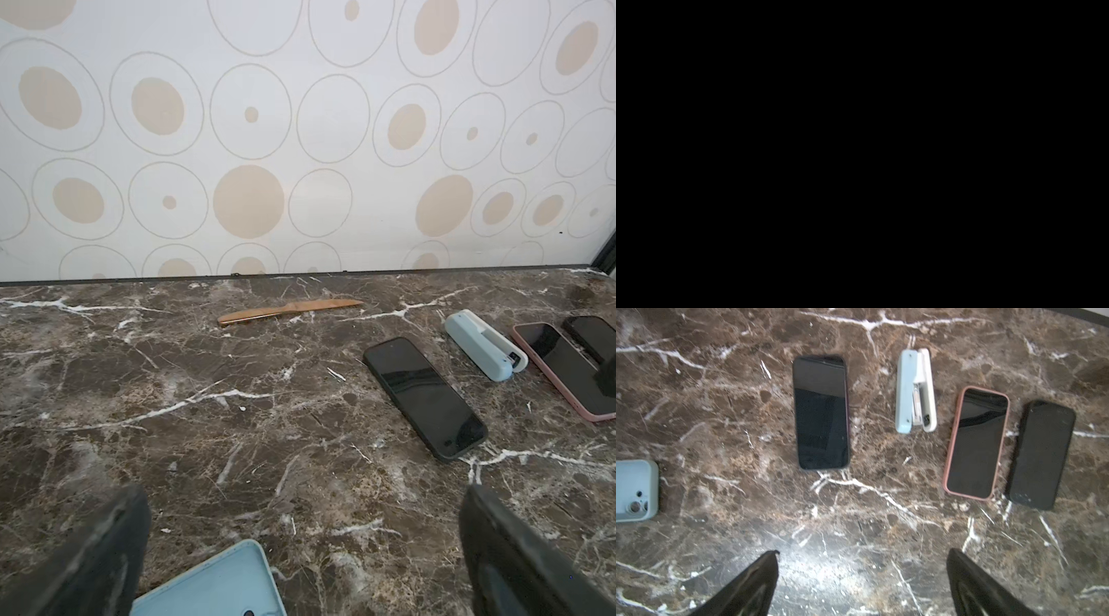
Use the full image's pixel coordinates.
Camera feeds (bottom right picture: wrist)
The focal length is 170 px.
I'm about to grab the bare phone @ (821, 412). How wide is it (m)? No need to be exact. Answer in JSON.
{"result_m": 0.07}
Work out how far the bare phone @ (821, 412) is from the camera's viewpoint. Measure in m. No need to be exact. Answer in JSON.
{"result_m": 0.24}
